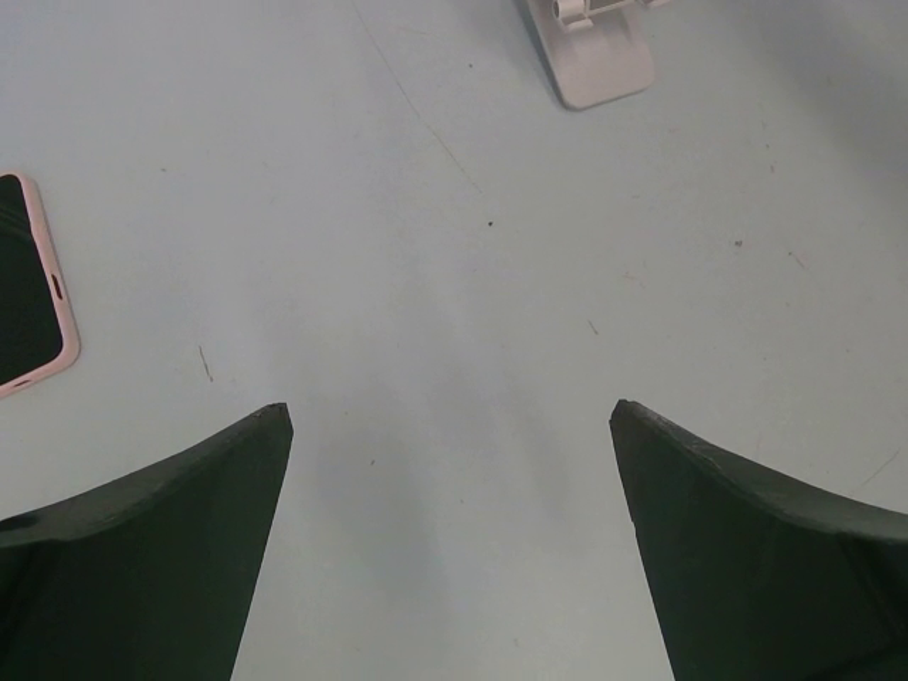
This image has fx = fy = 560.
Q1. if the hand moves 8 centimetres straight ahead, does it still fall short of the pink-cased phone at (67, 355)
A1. Yes.

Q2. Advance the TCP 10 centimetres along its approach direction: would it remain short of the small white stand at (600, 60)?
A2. Yes.

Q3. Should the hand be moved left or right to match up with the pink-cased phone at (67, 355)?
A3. Left.

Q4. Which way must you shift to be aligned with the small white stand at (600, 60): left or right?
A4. Right.

